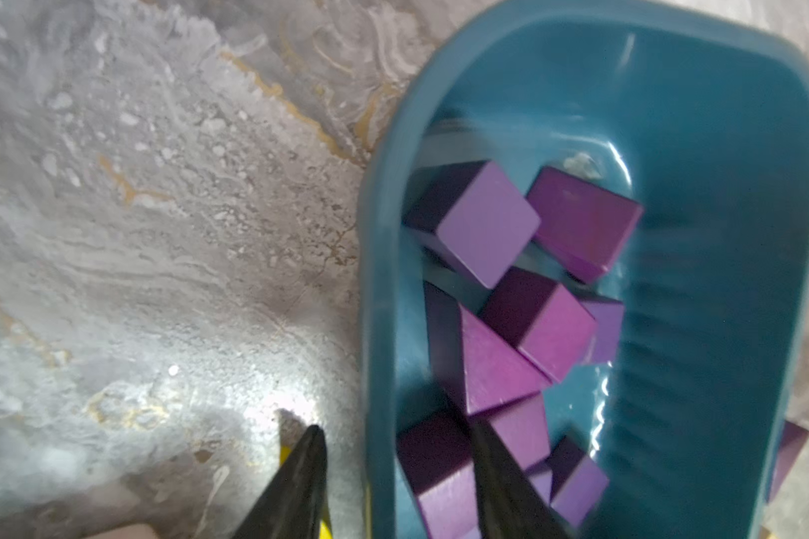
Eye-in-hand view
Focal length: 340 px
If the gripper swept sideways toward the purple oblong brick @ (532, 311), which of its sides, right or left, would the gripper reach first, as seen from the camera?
left
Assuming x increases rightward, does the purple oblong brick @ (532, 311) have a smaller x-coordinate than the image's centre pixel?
no
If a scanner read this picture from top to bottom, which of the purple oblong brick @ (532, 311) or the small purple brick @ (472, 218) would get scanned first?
the small purple brick
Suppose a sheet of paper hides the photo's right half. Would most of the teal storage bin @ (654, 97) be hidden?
yes
